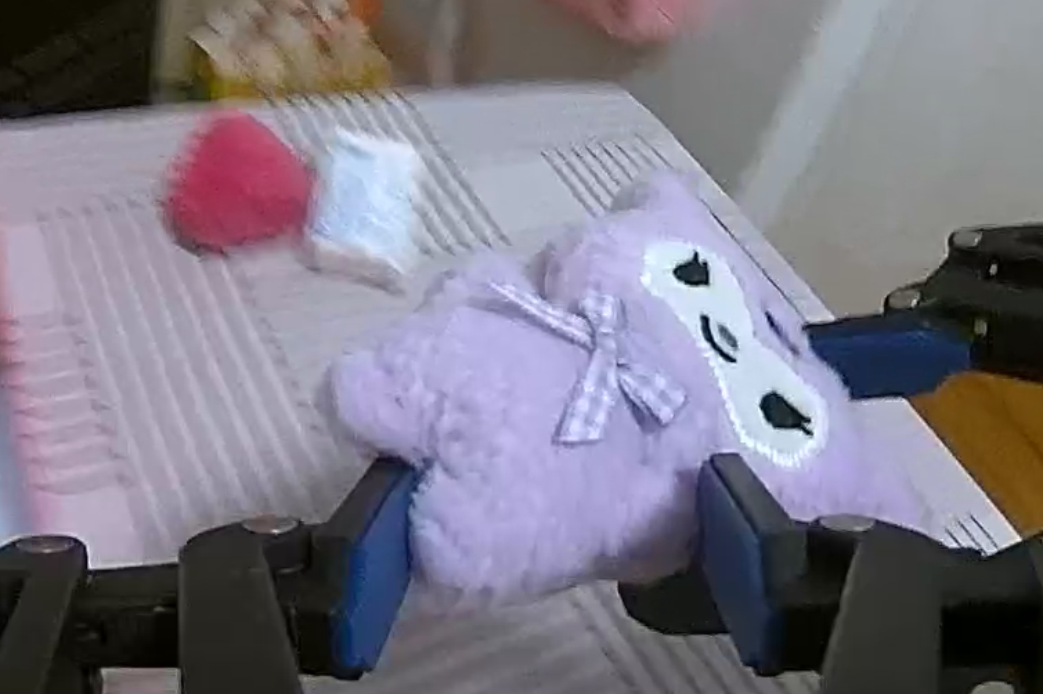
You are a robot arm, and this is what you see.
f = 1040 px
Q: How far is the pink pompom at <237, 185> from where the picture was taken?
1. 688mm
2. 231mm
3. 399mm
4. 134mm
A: 3
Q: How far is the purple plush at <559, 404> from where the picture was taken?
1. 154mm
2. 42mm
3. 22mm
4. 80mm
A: 1
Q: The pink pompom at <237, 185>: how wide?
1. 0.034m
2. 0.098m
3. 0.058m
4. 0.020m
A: 3
